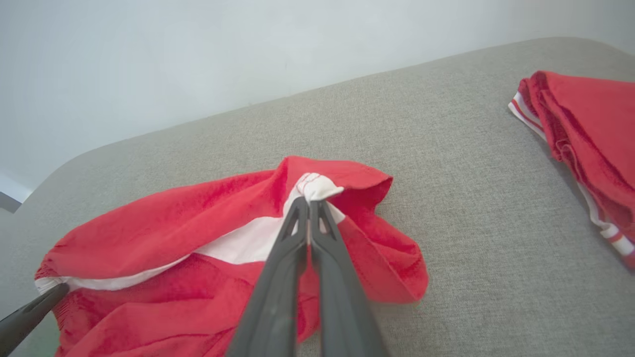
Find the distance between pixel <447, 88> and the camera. Its depth is about 29.5 cm.
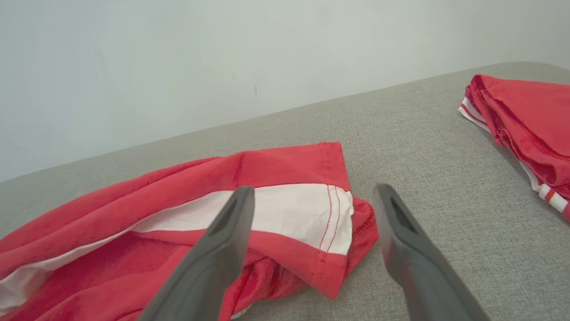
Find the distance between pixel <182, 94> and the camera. Its depth is about 66.8 cm.
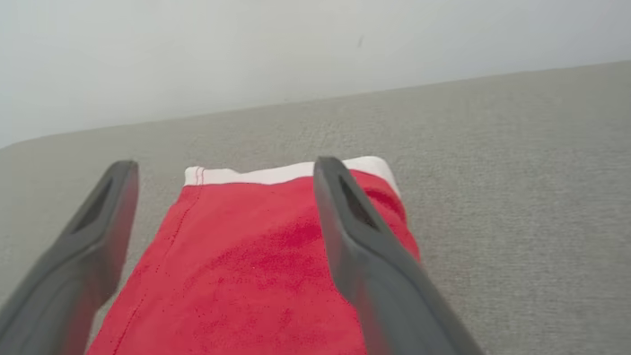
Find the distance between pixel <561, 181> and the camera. Its depth is about 30.2 cm.
